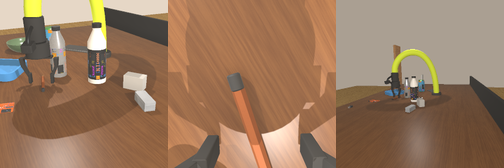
camera-to-pencil at pixel (248,120) distance: 132 millimetres
distance camera to pixel (331,56): 129 millimetres
pixel (259,32) depth value: 130 millimetres
camera range to pixel (300,124): 140 millimetres
pixel (181,142) camera depth: 150 millimetres
